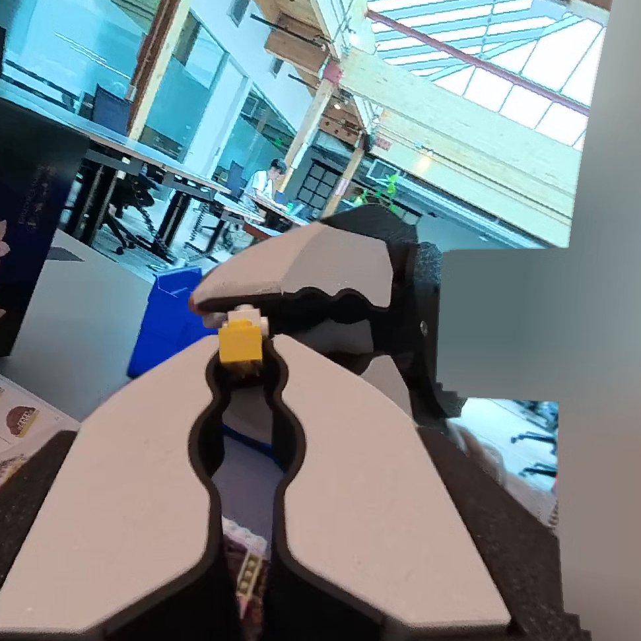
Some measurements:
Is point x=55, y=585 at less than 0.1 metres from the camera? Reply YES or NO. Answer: YES.
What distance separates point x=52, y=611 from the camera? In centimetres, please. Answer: Approximately 5.8 centimetres.
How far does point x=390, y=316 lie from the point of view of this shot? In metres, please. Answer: Approximately 0.215 metres.
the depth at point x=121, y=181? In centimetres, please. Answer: Approximately 370.3 centimetres.
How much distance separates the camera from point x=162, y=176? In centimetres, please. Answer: Approximately 356.1 centimetres.
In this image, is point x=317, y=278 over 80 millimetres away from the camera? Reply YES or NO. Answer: YES.
